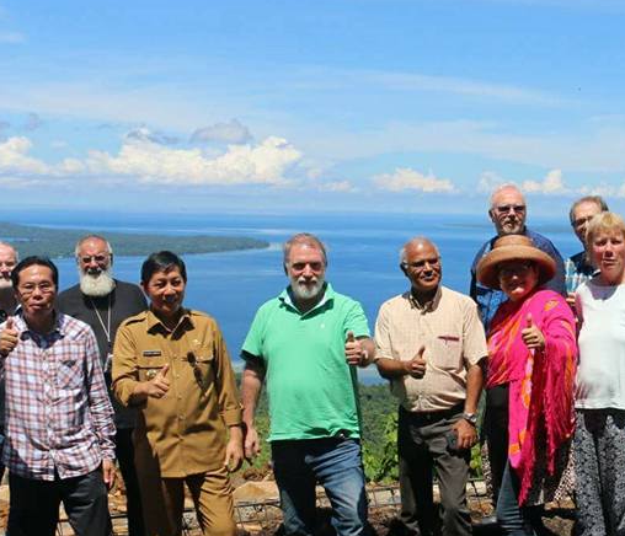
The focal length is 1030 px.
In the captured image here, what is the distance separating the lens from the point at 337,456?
17.6ft

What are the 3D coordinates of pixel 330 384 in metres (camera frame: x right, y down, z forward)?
(0.09, 0.60, 5.29)

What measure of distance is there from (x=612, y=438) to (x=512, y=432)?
0.49 m

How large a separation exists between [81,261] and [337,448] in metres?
1.91

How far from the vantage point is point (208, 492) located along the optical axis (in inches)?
209

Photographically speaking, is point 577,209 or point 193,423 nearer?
point 193,423

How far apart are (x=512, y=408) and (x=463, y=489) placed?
0.53m

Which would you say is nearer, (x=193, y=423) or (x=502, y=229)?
(x=193, y=423)

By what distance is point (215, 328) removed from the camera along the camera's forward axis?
17.6 ft

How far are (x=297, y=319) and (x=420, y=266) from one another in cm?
69

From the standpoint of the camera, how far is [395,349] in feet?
17.8

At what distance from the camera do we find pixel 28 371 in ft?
16.9

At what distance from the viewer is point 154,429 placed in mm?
5265

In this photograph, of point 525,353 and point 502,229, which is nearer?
point 525,353

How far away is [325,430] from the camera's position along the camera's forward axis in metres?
5.29

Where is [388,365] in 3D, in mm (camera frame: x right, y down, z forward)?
(391, 509, 5320)

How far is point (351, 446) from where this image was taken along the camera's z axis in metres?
5.39

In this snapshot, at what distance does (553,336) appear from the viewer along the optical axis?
517 cm

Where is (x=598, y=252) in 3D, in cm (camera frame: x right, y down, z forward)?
(142, -7, 518)

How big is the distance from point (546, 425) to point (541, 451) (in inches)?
5.6

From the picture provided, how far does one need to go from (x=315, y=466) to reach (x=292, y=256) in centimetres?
113
